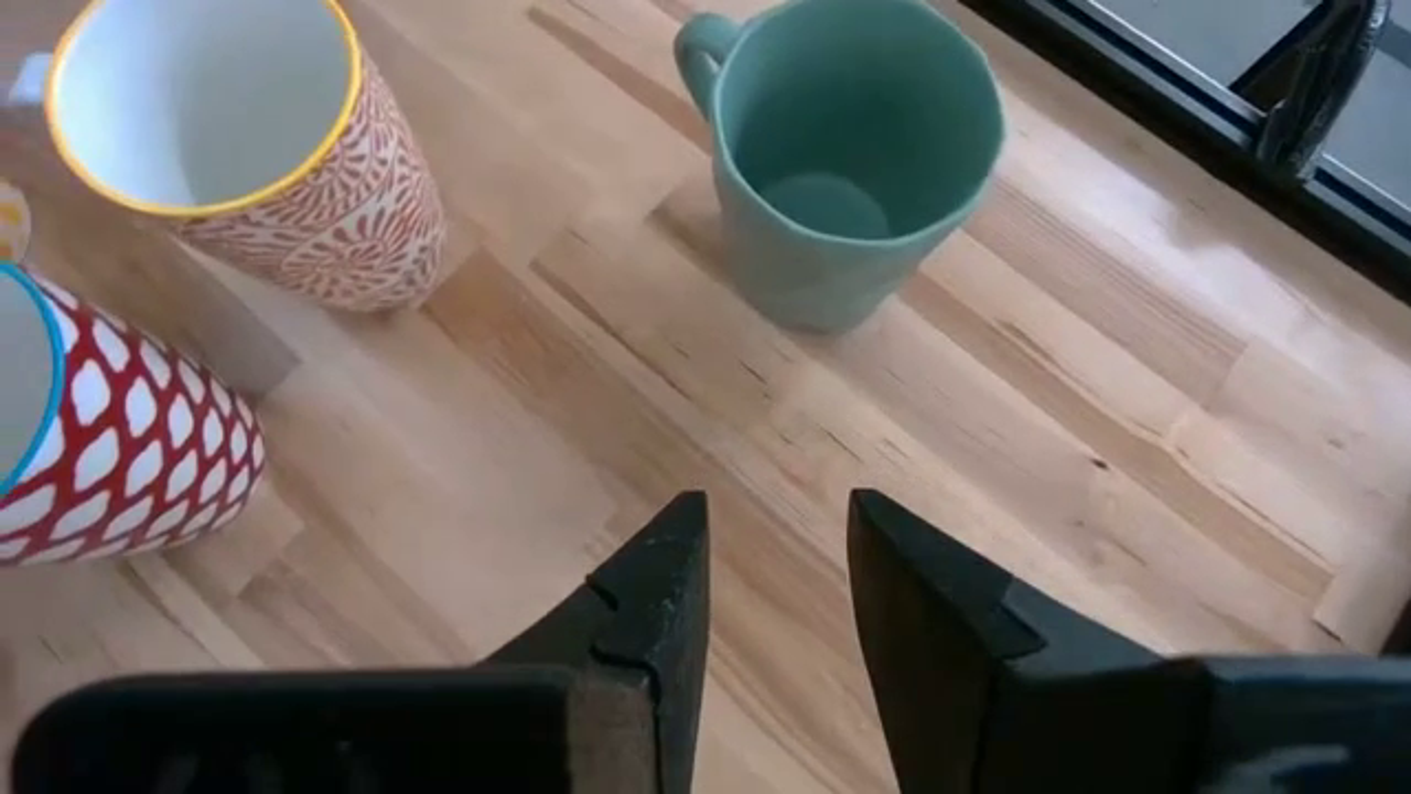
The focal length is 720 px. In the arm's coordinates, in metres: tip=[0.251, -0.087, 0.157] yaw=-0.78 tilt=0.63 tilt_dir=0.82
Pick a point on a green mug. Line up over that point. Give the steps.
Green mug: at (849, 151)
Going straight down, the gripper lands at: (755, 566)
Gap right in the image ≈ 0.037 m
Gap up in the image ≈ 0.160 m
Image right, in the arm's axes = (cos(yaw), sin(yaw)) = (cos(-0.78), sin(-0.78)) = (0.711, -0.703)
Image up, in the arm's axes = (-sin(yaw), cos(yaw)) = (0.703, 0.711)
Move = gap right × image right + gap up × image up = 0.037 × (0.711, -0.703) + 0.160 × (0.703, 0.711) = (0.139, 0.088) m
New position = tip + move = (0.251, -0.087) + (0.139, 0.088) = (0.390, 0.001) m
Distance to move = √(0.139² + 0.088²) = 0.165 m
Lined up to begin with (within 0.02 m)? 0.165 ≥ 0.02, so no
